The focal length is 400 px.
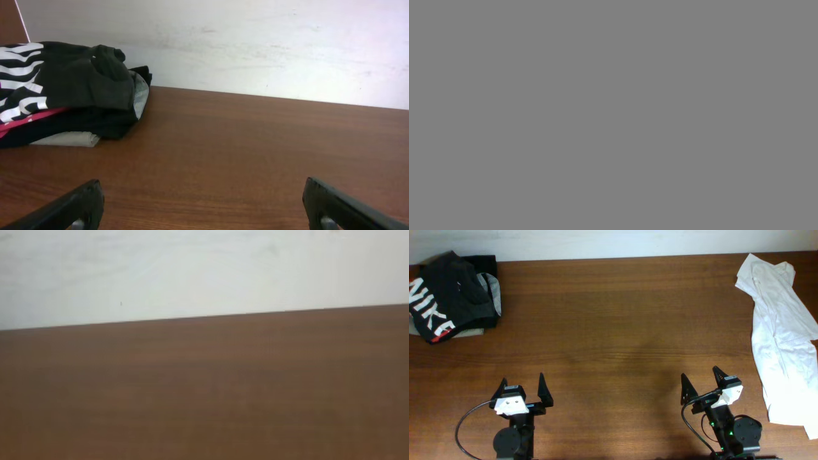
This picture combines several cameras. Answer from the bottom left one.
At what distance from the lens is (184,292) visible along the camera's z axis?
0.65m

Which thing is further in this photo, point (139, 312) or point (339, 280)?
point (139, 312)

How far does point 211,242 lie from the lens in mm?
600

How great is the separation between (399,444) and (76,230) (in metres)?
0.56

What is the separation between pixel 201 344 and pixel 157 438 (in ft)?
0.67

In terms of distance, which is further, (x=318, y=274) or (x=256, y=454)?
(x=318, y=274)

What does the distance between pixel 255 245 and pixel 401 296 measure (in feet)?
0.73

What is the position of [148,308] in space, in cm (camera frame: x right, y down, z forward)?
(-9.5, -6.2, 68.0)

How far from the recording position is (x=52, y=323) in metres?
0.74

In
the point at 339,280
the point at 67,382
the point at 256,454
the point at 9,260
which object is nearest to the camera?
the point at 256,454

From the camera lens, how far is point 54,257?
0.68 m

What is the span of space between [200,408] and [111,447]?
0.10m

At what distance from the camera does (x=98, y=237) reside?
25.18 inches

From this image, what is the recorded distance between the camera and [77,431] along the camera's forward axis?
1.419 feet

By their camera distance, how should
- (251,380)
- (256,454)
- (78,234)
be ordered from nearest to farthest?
1. (256,454)
2. (251,380)
3. (78,234)

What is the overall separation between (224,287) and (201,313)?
6.1cm

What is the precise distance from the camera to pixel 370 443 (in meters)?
0.34

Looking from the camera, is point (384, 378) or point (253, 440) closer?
point (253, 440)

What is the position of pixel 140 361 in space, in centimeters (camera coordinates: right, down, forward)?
(-9.0, 2.4, 55.4)

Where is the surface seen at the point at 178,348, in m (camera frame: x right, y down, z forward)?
(-0.038, 0.006, 0.572)

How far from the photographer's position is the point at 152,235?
616 millimetres

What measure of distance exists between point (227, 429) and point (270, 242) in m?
0.31

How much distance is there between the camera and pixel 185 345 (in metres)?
0.57
